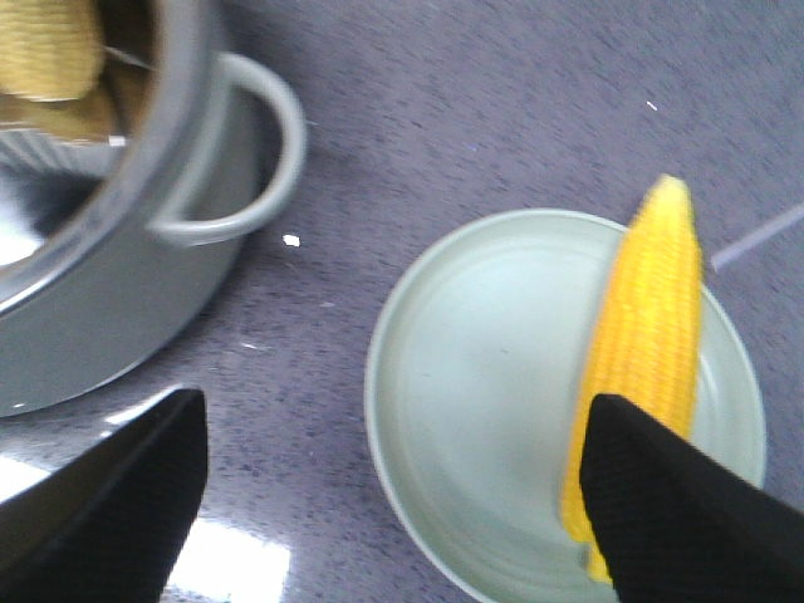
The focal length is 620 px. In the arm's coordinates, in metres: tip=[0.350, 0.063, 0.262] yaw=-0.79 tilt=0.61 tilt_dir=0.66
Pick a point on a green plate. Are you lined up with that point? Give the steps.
Green plate: pixel (479, 351)
Where the gripper would land if lowered straight down: (361, 431)
Gap right in the picture ~ 0.060 m
Gap up in the picture ~ 0.042 m
Picture right, in the arm's axes = (cos(yaw), sin(yaw)) = (cos(-0.79), sin(-0.79)) = (0.704, -0.710)
Picture up, in the arm's axes = (-sin(yaw), cos(yaw)) = (0.710, 0.704)
Move = gap right * picture right + gap up * picture up = 0.060 * (0.704, -0.710) + 0.042 * (0.710, 0.704) = (0.072, -0.013) m
Target = tip + move = (0.350, 0.063) + (0.072, -0.013) = (0.422, 0.050) m
Length of the move = sqrt(0.072**2 + (-0.013)**2) = 0.073 m
Lined up (within 0.02 m)? 0.073 >= 0.02, so no
